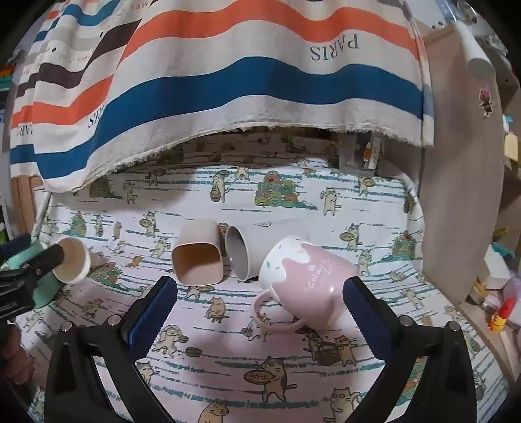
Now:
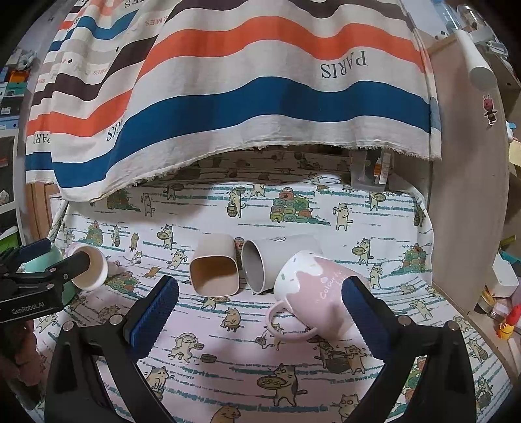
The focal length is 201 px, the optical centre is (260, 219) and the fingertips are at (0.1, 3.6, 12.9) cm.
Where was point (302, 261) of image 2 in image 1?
[288, 248]
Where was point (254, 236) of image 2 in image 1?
[238, 221]
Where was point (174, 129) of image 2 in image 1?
[156, 111]
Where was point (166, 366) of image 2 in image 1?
[150, 362]
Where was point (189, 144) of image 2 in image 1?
[171, 127]
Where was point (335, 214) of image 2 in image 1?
[322, 199]
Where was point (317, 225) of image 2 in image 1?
[304, 210]
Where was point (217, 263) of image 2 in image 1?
[201, 250]
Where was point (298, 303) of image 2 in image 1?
[285, 293]
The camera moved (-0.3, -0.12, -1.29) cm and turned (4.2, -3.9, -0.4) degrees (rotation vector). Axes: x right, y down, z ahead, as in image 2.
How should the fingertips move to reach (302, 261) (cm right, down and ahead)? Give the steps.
In image 1: (288, 248)
Lens distortion: small
Corrected for the turn = (288, 248) rotated by (-4.2, 3.9, 0.4) degrees = (302, 264)
Shift in y = 264 − 261 = 3 px, too small to triangulate
Estimated depth ≈ 22.1 cm
Right of the camera ≈ 4.7 cm
Down from the camera ≈ 4.8 cm
From the fingertips = (right, down, depth) − fingertips = (4.7, 4.8, 22.1) − (0.1, 3.6, 12.9) = (4.6, 1.2, 9.2) cm
Between the fingers? no
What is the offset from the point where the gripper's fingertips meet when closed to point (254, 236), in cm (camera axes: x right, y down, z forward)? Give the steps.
In image 1: (238, 221)
Lens distortion: small
Corrected for the turn = (238, 221) rotated by (-4.2, 3.9, 0.4) degrees = (252, 236)
Shift in x = 252 − 254 = -2 px, too small to triangulate
Estimated depth ≈ 37.2 cm
Right of the camera ≈ -1.2 cm
Down from the camera ≈ 3.0 cm
From the fingertips = (right, down, depth) − fingertips = (-1.2, 3.0, 37.2) − (0.1, 3.6, 12.9) = (-1.3, -0.6, 24.3) cm
Between the fingers? no
